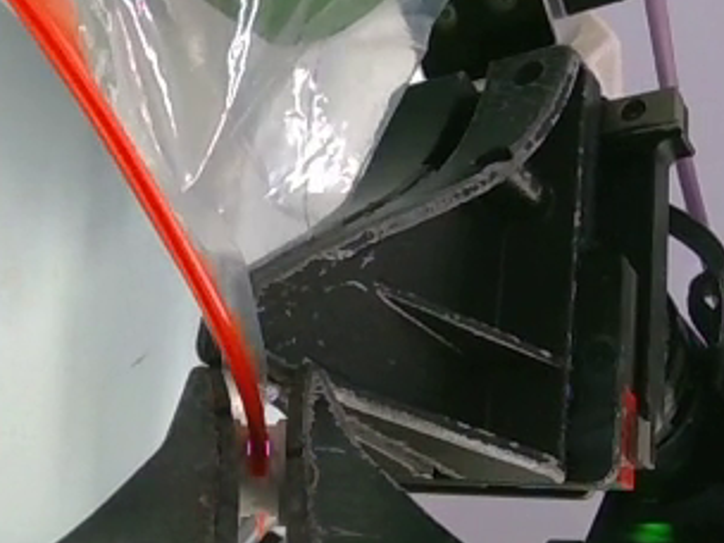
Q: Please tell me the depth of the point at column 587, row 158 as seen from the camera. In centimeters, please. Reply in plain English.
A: 20.1 cm or so.
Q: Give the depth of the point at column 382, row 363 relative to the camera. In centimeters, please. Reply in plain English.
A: 15.5 cm from the camera.
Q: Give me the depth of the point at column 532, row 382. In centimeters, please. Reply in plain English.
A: Maybe 17.6 cm.
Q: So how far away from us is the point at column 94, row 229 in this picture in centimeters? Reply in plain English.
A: Maybe 26.1 cm.
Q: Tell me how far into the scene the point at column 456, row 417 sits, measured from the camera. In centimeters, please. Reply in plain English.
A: Estimated at 16.4 cm.
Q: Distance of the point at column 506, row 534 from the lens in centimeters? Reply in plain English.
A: Approximately 73.1 cm.
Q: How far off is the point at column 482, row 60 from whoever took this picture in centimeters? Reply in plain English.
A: The camera is 25.8 cm from the point at column 482, row 60.
